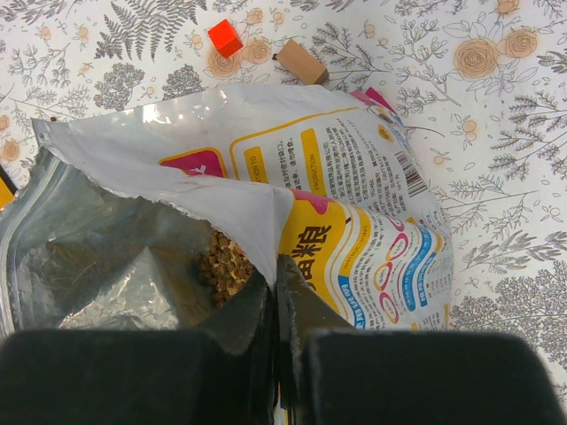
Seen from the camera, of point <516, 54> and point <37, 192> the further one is point <516, 54>.
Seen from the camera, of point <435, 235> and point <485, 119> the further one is point <485, 119>.
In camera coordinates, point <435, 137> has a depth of 15.2 inches.
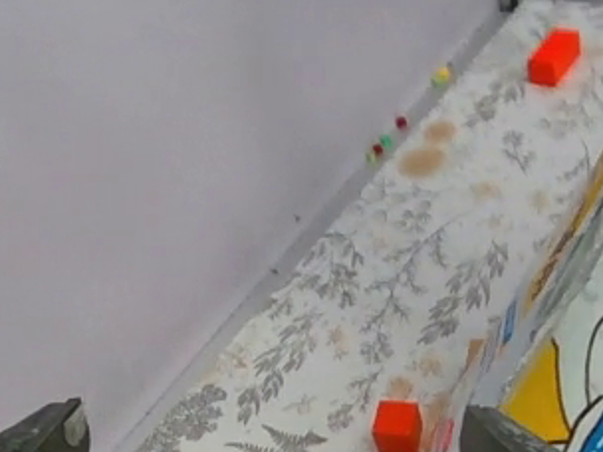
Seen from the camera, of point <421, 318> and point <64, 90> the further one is point <421, 318>.
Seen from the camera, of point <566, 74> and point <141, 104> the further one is point <566, 74>.
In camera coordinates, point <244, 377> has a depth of 24.0 inches.
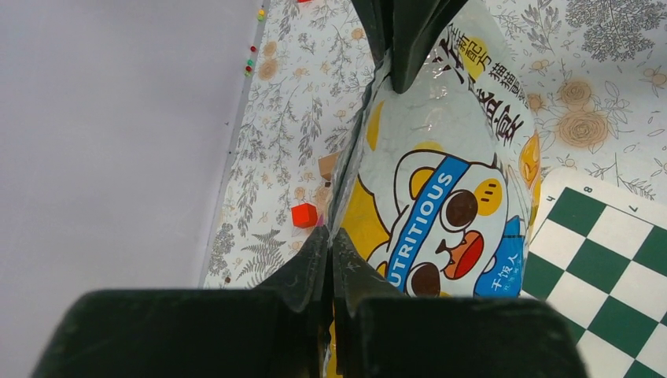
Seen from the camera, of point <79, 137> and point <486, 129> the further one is point <79, 137>.
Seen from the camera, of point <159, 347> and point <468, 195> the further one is point <468, 195>.
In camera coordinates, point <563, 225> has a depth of 13.0 inches.
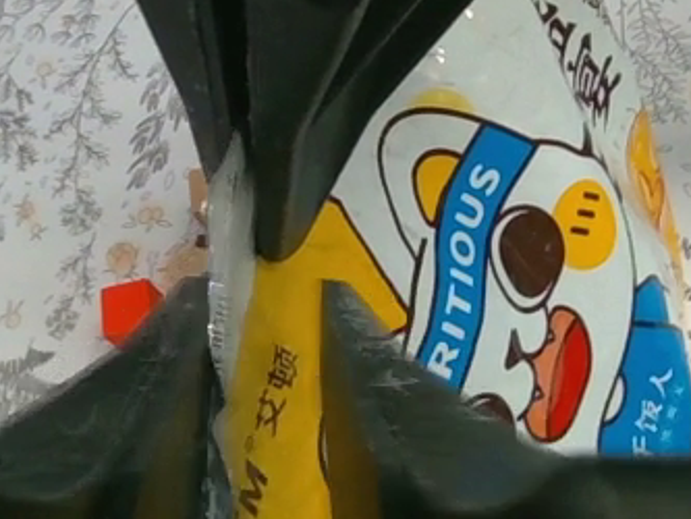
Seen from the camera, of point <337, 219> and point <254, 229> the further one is point <337, 219>.
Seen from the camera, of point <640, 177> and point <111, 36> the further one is point <111, 36>.
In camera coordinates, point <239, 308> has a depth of 5.8 inches.
